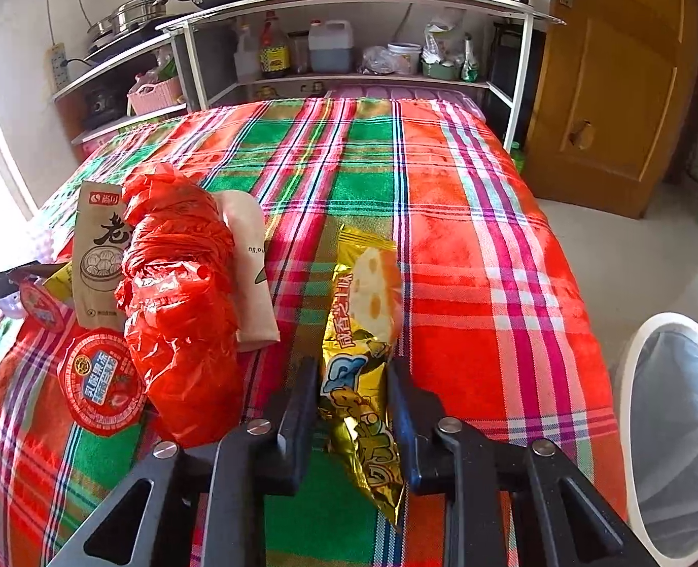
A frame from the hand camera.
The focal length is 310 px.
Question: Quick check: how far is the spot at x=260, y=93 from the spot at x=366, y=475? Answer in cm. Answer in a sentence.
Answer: It comes to 135.4 centimetres.

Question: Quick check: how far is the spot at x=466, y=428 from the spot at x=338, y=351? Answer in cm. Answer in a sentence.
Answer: It comes to 5.0 centimetres.

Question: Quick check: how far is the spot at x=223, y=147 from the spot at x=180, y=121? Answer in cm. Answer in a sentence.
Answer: It comes to 17.0 centimetres.

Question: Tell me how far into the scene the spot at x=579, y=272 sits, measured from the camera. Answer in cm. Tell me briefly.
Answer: Looks like 84.0 centimetres.

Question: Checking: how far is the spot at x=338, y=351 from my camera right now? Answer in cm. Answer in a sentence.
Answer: The depth is 10.4 centimetres.

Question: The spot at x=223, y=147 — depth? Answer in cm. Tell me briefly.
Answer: Estimated at 27.9 centimetres.

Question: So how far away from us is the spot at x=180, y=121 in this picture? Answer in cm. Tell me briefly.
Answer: Somewhere near 35.8 centimetres.

